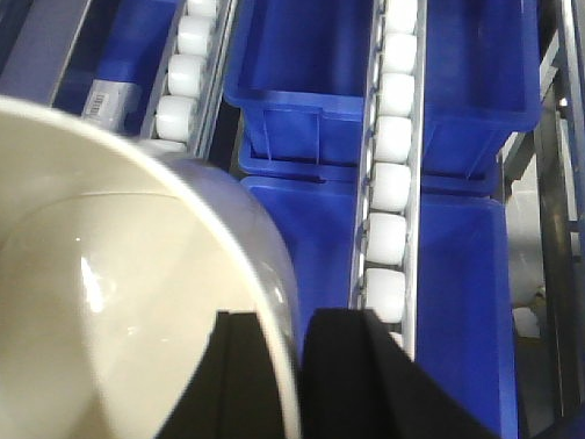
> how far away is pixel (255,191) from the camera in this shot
78.1 centimeters.
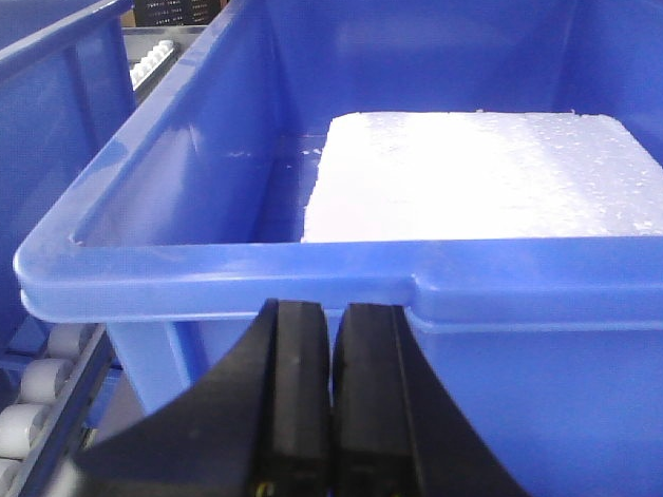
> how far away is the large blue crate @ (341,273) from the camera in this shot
13.7 centimeters.
